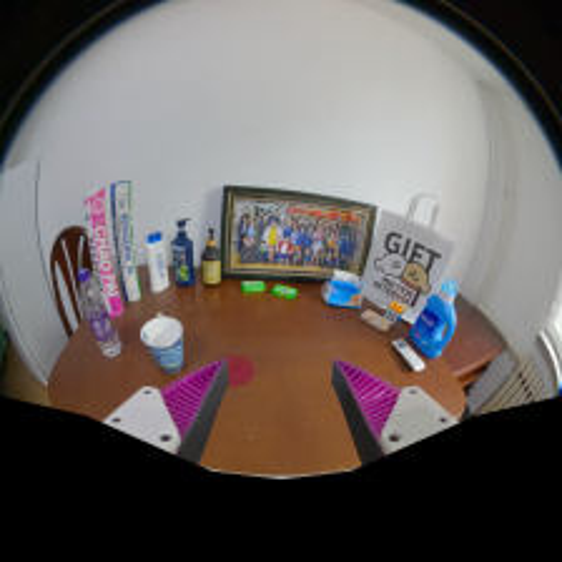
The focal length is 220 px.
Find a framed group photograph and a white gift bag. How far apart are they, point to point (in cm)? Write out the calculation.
Framed group photograph: pixel (267, 232), depth ≈ 80.2 cm
White gift bag: pixel (407, 262), depth ≈ 66.8 cm
Offset in the image plane ≈ 50.3 cm
Depth offset = 80.2 - 66.8 = 13.4 cm
Total distance = √(offset in the image plane² + depth offset²) = √(50.3² + 13.4²) = 52.1 cm
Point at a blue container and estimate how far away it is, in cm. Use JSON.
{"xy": [435, 329], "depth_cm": 52.8}
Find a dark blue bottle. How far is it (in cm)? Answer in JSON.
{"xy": [181, 247], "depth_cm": 65.8}
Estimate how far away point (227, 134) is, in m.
0.66
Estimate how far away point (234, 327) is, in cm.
59.6
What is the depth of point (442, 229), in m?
0.99
